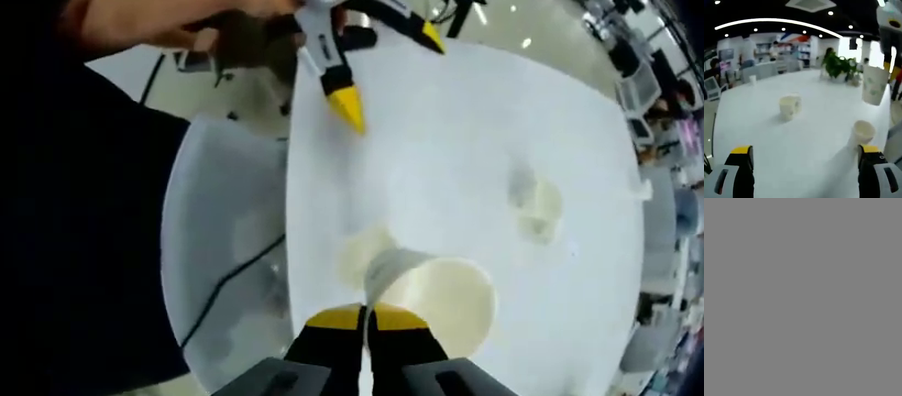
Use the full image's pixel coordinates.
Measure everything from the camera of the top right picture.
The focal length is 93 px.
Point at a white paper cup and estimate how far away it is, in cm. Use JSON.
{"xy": [789, 107], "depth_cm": 35.7}
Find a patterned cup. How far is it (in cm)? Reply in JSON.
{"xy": [875, 85], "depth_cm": 14.9}
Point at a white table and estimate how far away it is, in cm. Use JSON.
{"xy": [820, 170], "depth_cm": 21.2}
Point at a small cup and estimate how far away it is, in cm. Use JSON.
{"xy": [753, 79], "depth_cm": 78.5}
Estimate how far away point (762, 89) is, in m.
0.69
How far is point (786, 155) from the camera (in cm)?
25.2
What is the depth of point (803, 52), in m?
5.15
